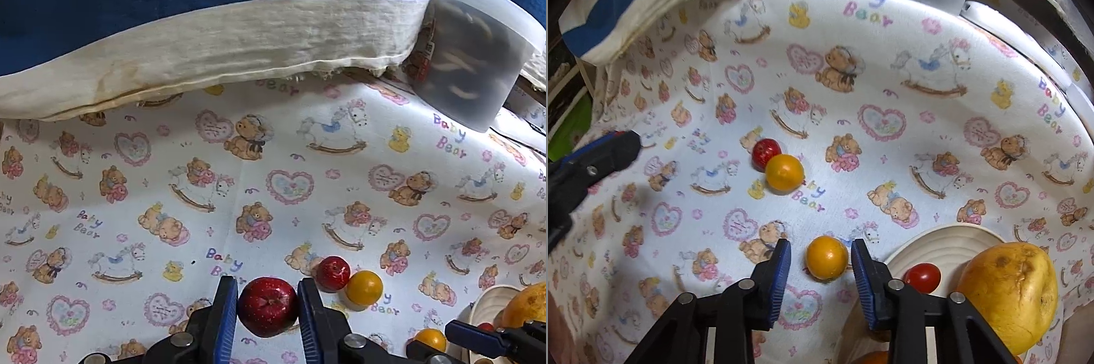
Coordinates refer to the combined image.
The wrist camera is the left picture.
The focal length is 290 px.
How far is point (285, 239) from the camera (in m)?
0.244
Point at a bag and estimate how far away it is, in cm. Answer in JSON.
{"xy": [171, 5], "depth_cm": 11.5}
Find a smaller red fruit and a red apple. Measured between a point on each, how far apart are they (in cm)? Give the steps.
Smaller red fruit: pixel (332, 273), depth ~ 21.8 cm
Red apple: pixel (268, 306), depth ~ 11.2 cm
Gap across the image ~ 5.3 cm
Depth gap = 21.8 - 11.2 = 10.6 cm
Straight-line distance = sqrt(gap across the image**2 + depth gap**2) = sqrt(5.3**2 + 10.6**2) = 11.9 cm
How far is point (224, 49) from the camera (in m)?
0.130
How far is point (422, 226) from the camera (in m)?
0.229
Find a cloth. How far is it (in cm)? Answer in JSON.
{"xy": [153, 188], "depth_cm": 23.7}
